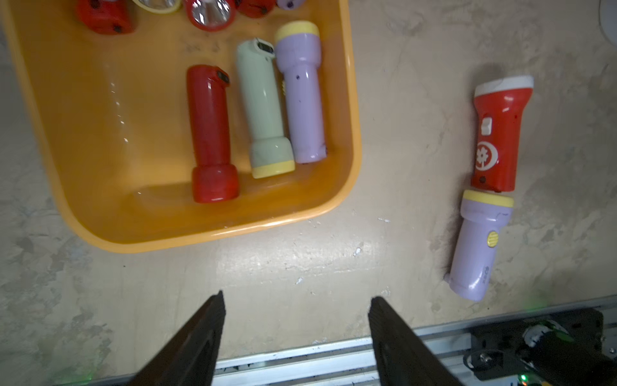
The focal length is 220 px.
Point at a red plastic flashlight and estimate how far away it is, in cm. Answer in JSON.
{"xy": [210, 133], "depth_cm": 20.4}
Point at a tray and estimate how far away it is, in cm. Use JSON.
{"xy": [354, 133], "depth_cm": 18.8}
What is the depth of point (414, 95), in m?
0.260
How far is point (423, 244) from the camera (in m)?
0.278
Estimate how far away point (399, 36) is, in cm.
25.2
